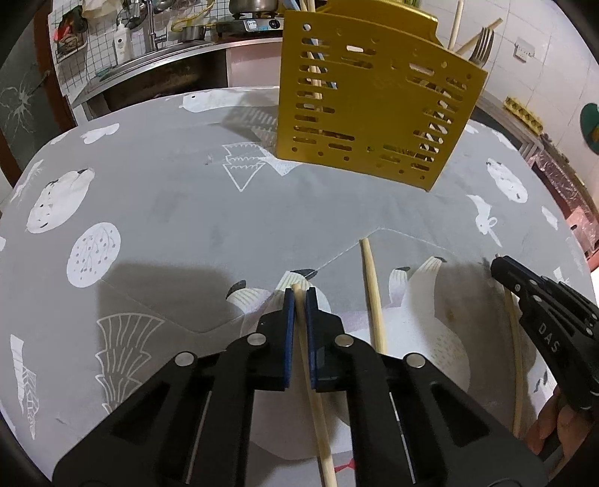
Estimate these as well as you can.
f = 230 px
In this photo, does the yellow perforated utensil holder at (374, 109) lie less than 8 centimeters from the point the shot was taken from?
No
In this photo, does the wooden chopstick at (314, 404) lie less than 5 centimeters from the point the shot was taken from?
No
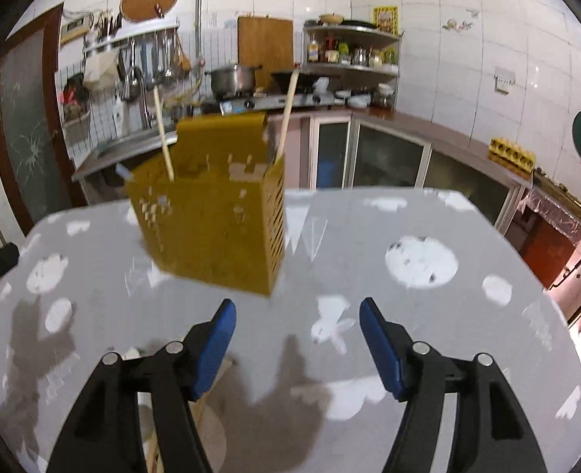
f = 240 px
In this photo, does the yellow perforated utensil holder at (219, 225) lie less than 10 centimeters from the point the shot was taken from?
No
In this photo, does the pot at (234, 79) lie less than 80 centimeters from the point the shot was taken from?
No
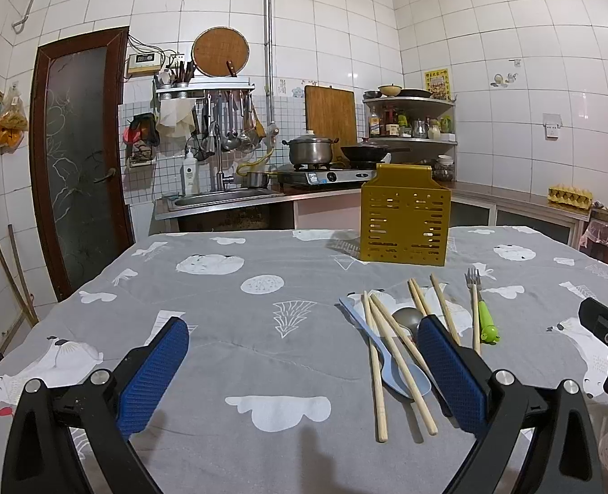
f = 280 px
In this photo, does the metal spoon at (405, 317) lie less than 13 centimeters from the point the shot was taken from?
No
In this photo, does the grey cloth at (256, 315) lie less than 73 centimeters from the point the shot was taken from?
Yes
